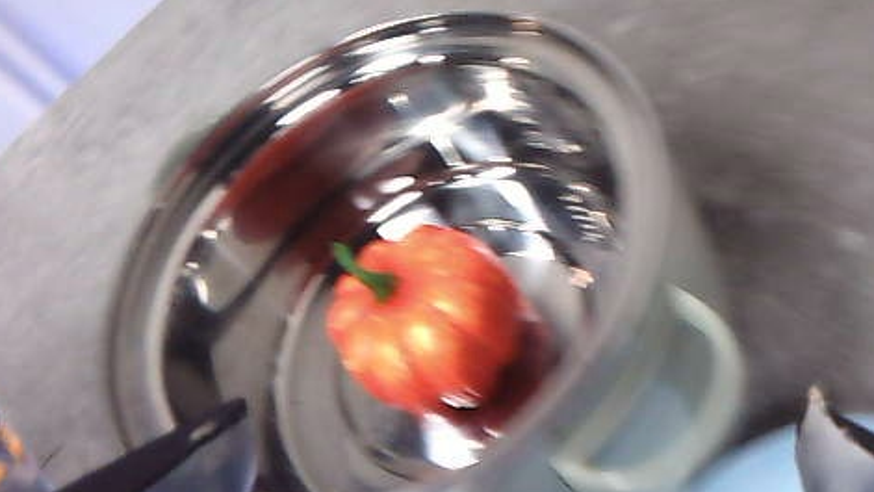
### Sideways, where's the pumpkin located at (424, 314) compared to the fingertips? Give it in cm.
left 4.1 cm

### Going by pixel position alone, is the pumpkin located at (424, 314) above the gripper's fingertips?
yes

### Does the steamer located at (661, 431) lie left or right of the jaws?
right

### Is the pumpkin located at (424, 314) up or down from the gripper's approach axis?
down

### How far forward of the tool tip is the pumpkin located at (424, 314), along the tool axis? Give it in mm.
187 mm

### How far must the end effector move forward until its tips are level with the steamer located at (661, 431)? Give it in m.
0.126 m

